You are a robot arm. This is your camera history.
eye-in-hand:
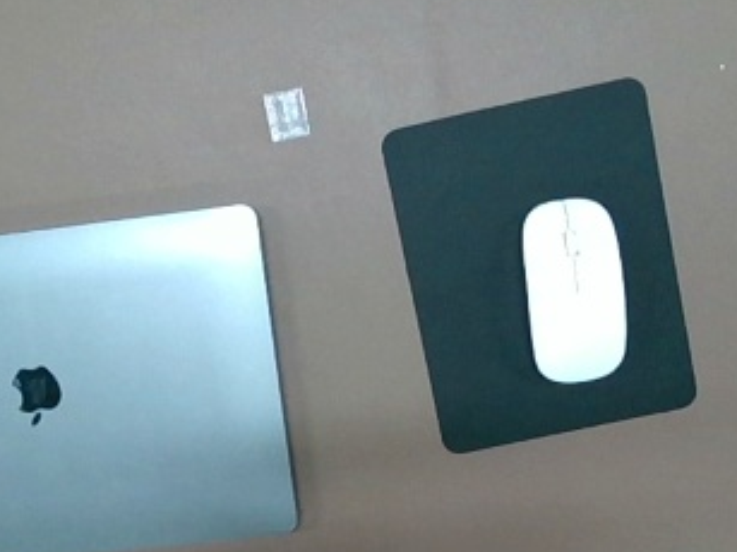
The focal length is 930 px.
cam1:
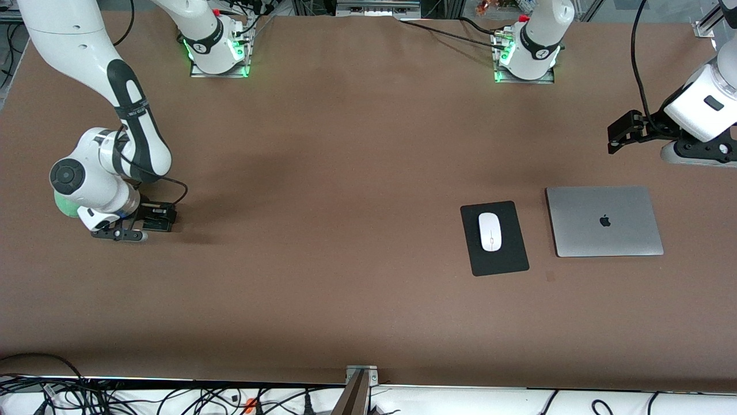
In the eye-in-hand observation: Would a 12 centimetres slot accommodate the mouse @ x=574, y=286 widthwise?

Yes.

